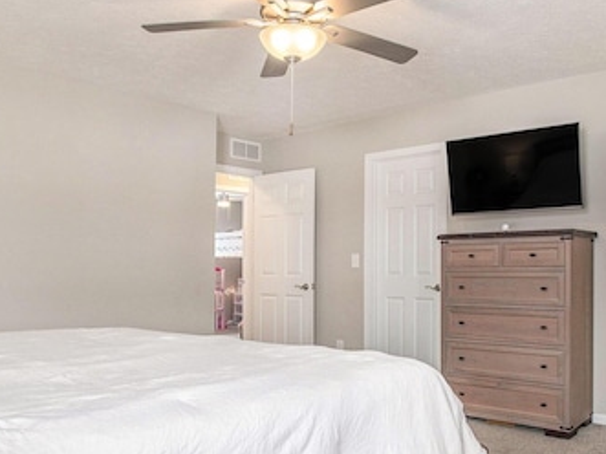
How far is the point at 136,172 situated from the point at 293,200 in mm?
1623

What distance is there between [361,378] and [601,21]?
2633 millimetres

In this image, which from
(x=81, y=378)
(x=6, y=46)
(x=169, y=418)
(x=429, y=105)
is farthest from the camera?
(x=429, y=105)

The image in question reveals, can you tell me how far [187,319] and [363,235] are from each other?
5.51 ft

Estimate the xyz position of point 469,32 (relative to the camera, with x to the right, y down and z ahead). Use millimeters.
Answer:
(958, -1105, 3347)

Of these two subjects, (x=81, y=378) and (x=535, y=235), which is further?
(x=535, y=235)

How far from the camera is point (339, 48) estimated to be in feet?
12.3

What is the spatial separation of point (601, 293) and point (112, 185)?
361cm

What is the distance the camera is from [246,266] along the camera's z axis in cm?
622

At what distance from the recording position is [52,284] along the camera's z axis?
13.7ft

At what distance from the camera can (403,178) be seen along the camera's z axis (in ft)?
16.5

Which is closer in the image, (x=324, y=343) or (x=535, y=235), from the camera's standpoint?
(x=535, y=235)

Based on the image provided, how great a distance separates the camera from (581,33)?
3.32 m

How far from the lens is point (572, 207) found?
13.2 ft

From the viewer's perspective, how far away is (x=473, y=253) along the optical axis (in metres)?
3.97

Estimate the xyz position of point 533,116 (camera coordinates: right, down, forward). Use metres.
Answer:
(1.70, -0.81, 4.24)

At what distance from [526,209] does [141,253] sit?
9.69ft

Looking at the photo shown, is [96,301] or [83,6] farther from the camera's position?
[96,301]

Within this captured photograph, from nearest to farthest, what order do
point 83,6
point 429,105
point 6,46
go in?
point 83,6, point 6,46, point 429,105

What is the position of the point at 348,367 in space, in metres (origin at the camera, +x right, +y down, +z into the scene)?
(0.14, 0.41, 1.69)

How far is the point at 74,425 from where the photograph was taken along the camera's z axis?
1.13 meters

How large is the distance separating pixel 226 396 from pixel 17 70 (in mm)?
3542

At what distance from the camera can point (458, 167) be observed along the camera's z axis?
4492 millimetres
